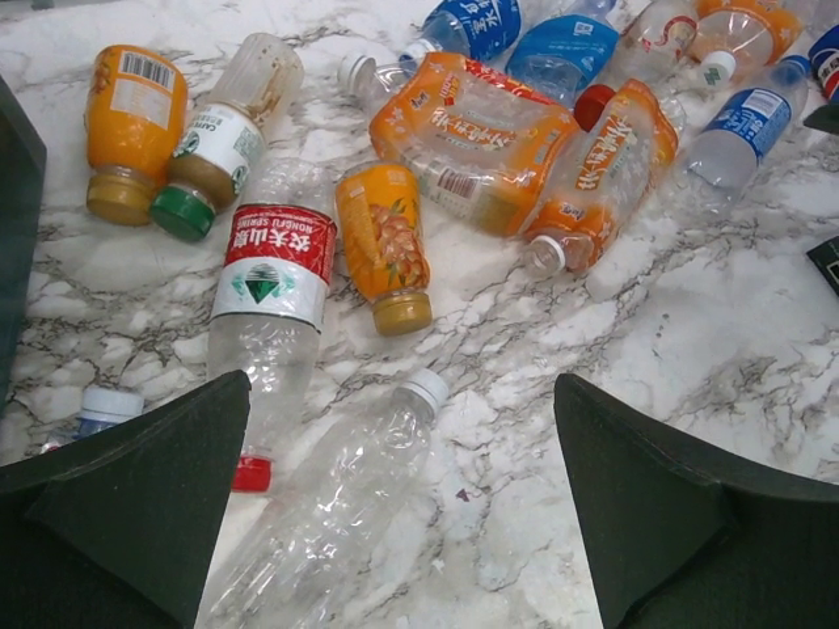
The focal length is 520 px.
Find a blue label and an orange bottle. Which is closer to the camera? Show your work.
Blue label: at (755, 114), depth ≈ 44.2 cm
Orange bottle: at (135, 114), depth ≈ 34.5 cm
Compare the depths: 34.5 < 44.2
Closer to the camera: orange bottle
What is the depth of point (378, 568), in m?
0.323
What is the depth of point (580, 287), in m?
0.419
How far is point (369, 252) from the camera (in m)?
0.341
